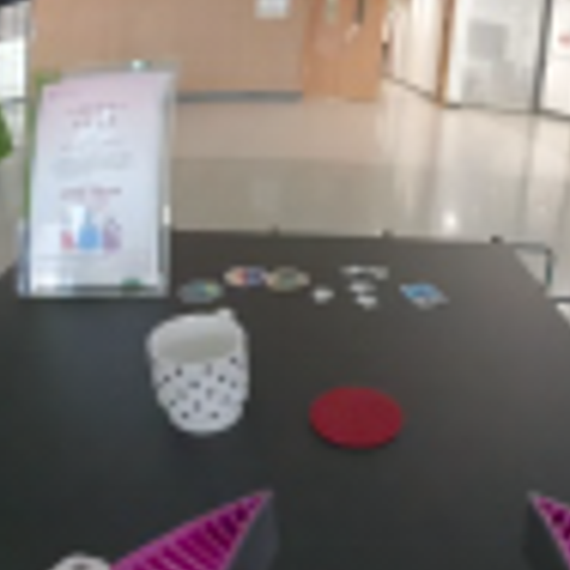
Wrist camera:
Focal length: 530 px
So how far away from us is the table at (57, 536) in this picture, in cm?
35.4 cm
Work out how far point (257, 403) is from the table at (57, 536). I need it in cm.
24.3 cm
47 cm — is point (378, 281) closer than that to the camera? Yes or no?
No
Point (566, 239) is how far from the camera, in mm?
2299 mm
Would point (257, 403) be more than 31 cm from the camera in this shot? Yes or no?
Yes
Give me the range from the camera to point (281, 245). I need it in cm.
91.3 cm
